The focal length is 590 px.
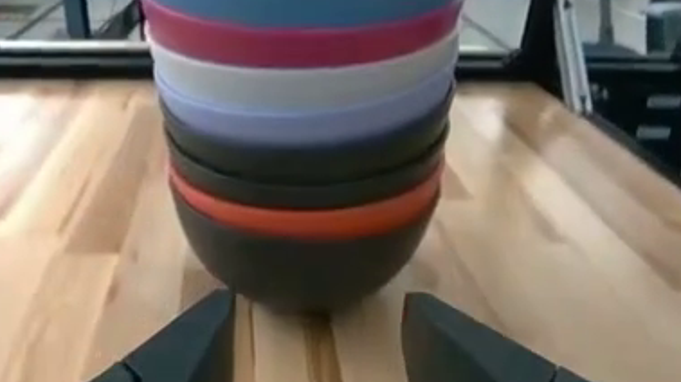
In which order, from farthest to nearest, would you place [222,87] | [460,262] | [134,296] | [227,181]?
1. [460,262]
2. [134,296]
3. [227,181]
4. [222,87]

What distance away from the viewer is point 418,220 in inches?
11.50

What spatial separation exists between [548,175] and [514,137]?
0.087m

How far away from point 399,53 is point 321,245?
0.090m

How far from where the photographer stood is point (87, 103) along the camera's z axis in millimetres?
623

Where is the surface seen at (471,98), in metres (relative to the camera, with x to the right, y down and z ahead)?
(0.153, -0.110, 0.723)

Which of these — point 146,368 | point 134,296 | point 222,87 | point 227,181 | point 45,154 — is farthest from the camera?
point 45,154

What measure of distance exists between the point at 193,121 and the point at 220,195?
35 mm

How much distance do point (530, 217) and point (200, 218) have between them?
289mm

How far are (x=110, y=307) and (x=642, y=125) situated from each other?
751 millimetres

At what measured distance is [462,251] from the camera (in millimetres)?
412

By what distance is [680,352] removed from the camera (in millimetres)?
339

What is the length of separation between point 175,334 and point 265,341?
239 mm

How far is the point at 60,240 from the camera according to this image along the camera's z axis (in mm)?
382

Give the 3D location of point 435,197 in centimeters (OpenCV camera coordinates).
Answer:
(4.6, 0.3, 29.9)

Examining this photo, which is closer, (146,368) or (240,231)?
(146,368)

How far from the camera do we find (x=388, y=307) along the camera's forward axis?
1.149 feet

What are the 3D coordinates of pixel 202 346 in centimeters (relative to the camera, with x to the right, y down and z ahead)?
(-1.9, 2.2, 7.8)

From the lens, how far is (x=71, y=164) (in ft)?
1.599

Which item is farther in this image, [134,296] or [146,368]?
[134,296]

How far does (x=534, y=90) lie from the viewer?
0.759 metres

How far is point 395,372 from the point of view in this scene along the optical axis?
303 mm

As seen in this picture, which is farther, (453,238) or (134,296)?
(453,238)
